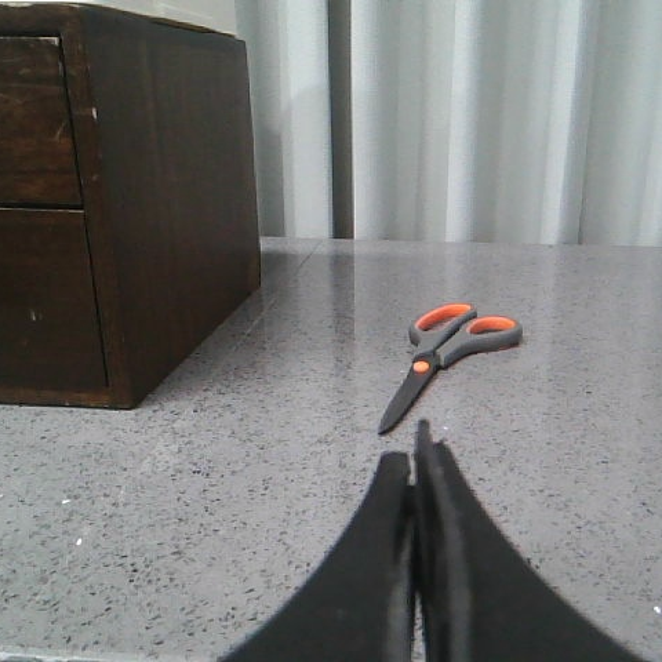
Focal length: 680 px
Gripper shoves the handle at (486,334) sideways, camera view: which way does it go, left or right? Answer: right
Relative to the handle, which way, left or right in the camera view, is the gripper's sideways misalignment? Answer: left
